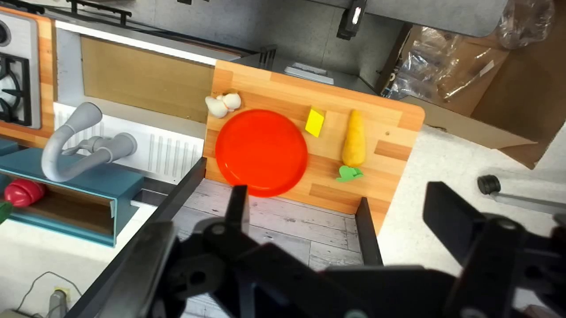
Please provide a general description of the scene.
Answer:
The image shows a toy kitchen setup viewed from above, with a wooden countertop holding several colourful items. A grey faucet and part of a stove are on the left, while an open cardboard box containing clear plastic is on the right. Black gripper parts occupy the lower portion of the view.
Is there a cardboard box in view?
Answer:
Yes, there is.
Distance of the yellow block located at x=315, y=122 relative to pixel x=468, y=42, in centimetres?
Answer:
77.0 centimeters
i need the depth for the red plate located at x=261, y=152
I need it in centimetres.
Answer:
65.0 centimeters
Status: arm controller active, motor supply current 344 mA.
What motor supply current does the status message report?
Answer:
344 mA
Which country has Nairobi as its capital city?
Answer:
Kenya
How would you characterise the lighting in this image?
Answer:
Bright overall
